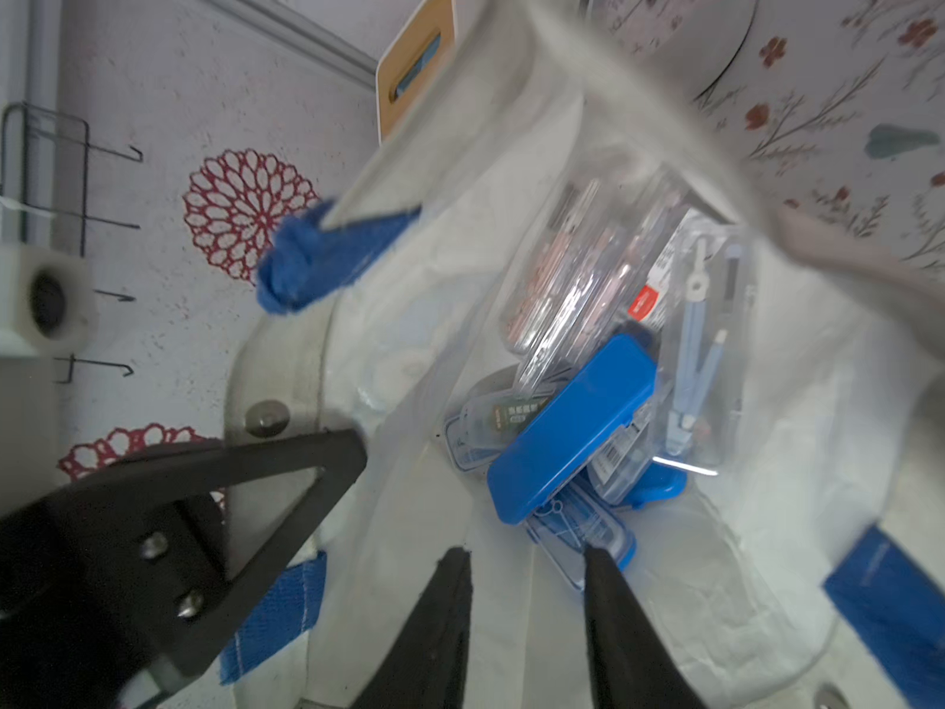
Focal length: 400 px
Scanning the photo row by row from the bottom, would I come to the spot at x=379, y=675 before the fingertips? Yes.
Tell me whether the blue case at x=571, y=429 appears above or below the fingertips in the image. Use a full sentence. The blue case at x=571, y=429 appears above the fingertips in the image.
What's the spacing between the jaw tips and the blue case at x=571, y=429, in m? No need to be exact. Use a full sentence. The distance separating the blue case at x=571, y=429 from the fingertips is 0.19 m.
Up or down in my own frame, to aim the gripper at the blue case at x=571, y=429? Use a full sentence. In the gripper frame, pointing straight at the blue case at x=571, y=429 requires the gripper to move down.
